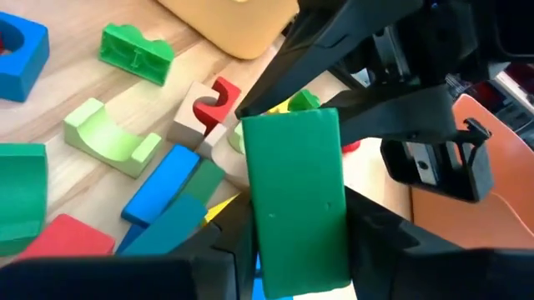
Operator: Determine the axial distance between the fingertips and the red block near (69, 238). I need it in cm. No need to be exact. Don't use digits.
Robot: one centimetre
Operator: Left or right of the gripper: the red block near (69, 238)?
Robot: left
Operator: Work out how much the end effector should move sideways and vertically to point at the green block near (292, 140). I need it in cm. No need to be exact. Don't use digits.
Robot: left: zero centimetres; up: three centimetres
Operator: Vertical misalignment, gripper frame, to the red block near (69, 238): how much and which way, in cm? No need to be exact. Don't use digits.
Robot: down: three centimetres
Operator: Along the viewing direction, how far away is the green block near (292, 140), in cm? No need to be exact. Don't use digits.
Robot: eight centimetres
